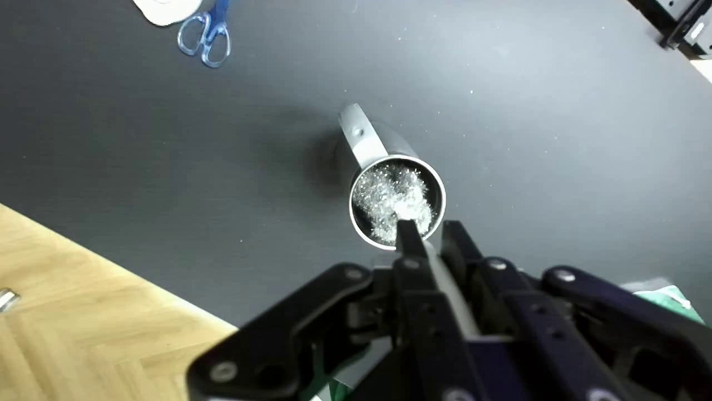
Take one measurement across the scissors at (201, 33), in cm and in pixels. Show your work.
True size ≈ 6.2 cm
Opposite edges: (178, 33), (228, 33)
Apparent size = 228 − 178 = 50 px
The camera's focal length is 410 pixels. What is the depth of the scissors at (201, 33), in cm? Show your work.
Distance = focal length × true size / apparent size = 410 × 6.2 / 50 = 50.8 cm
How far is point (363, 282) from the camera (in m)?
0.117
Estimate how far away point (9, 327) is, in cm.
143.1
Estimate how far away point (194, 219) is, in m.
0.584
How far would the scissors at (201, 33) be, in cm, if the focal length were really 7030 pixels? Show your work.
Distance = focal length × true size / apparent size = 7030 × 6.2 / 50 = 871.7 cm
